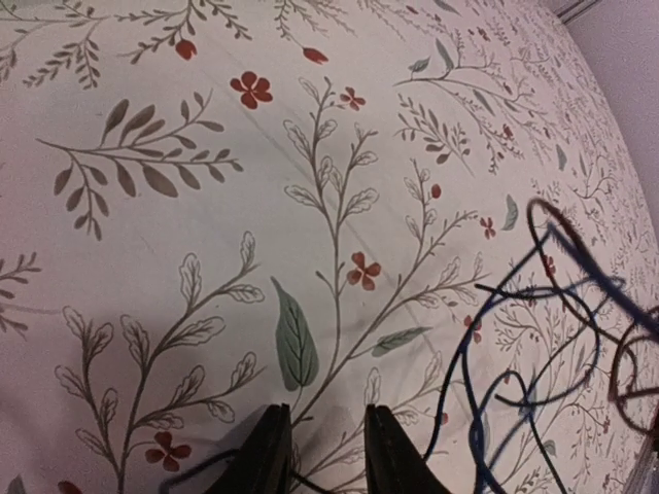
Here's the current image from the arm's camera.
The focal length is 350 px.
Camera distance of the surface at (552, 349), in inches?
The depth is 6.9 in.

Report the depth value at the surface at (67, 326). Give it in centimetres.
Depth: 7.6 cm.

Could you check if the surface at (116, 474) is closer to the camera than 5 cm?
No.

